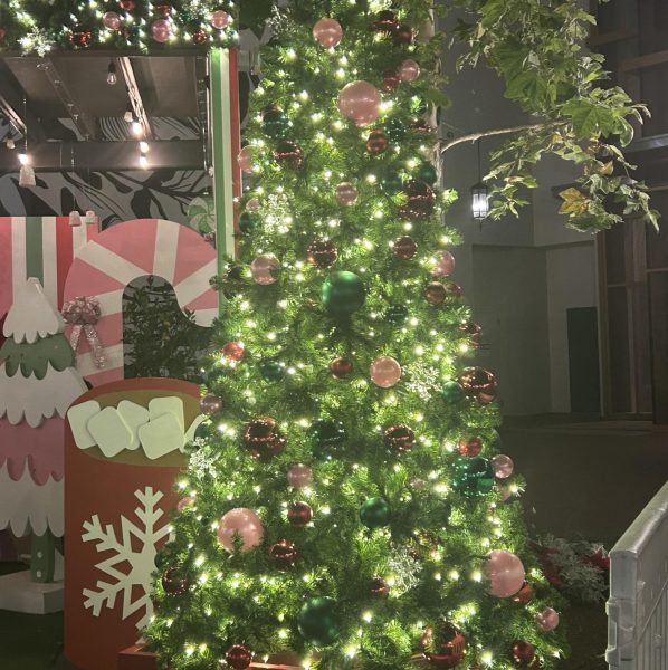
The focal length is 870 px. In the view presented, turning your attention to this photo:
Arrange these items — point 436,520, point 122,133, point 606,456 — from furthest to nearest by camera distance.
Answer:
point 606,456, point 122,133, point 436,520

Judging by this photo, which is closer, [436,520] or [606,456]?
[436,520]

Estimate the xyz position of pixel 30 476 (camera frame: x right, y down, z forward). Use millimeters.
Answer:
(-1577, 735, 4531)

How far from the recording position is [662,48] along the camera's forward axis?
40.4ft

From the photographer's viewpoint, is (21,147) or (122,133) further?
(122,133)

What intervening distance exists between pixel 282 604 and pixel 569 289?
1322cm

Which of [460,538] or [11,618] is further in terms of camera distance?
[11,618]

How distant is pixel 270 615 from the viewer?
2475 millimetres

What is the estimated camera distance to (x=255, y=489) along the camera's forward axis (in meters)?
2.55

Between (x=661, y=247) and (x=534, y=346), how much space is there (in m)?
3.57

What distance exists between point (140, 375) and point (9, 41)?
84.4 inches

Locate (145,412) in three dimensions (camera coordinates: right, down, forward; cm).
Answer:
(-78, 32, 363)

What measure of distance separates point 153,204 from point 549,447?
18.3ft

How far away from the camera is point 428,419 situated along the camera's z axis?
2.57m

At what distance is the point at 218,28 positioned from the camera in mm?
4062

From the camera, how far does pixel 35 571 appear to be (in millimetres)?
4625

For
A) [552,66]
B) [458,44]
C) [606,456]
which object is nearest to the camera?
[552,66]

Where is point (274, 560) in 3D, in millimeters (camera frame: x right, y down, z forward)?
(-165, 620, 2400)

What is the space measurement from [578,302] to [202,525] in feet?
42.7

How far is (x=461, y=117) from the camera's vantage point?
13.3 meters

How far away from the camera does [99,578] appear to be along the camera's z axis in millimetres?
3551

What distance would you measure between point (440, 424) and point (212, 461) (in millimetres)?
715

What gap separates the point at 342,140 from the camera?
2666 mm
